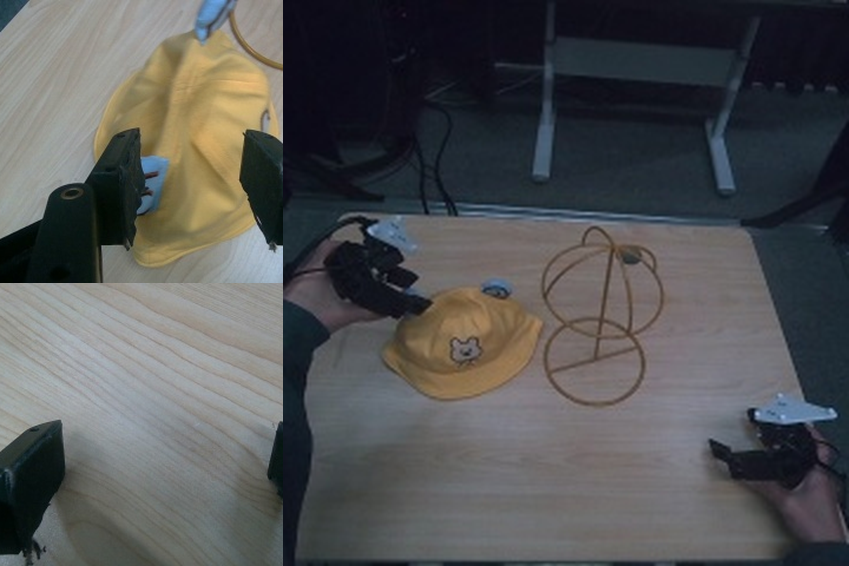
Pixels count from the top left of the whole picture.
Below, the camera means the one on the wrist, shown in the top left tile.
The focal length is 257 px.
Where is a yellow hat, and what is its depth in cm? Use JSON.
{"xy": [202, 146], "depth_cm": 17.4}
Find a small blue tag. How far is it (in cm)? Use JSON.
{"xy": [152, 190], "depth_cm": 15.2}
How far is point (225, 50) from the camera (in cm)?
18.4
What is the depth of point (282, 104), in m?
0.276
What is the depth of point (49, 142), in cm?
28.8
